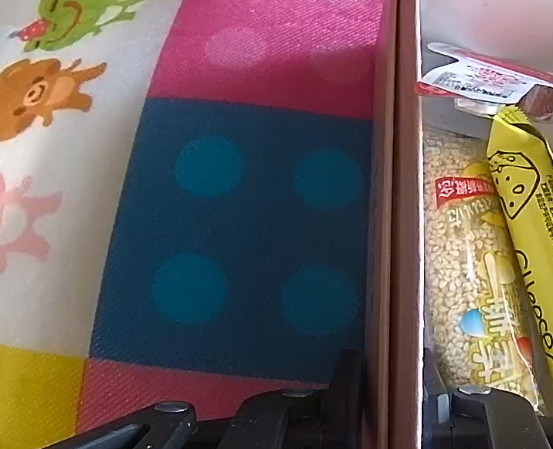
Input: Tell me: the spot at (153, 385) or the spot at (395, 199), which is nearer the camera?
Output: the spot at (395, 199)
Input: Which one is less deep in the scene, the spot at (366, 298) or the spot at (92, 103)?
Output: the spot at (366, 298)
Input: How far off is the spot at (11, 92) from whoever took this picture?
Output: approx. 8.7 in
Input: Need depth of the spot at (234, 143) from the camera.
Output: approx. 7.6 in
Input: Depth to the spot at (81, 271), please.
Output: approx. 6.9 in
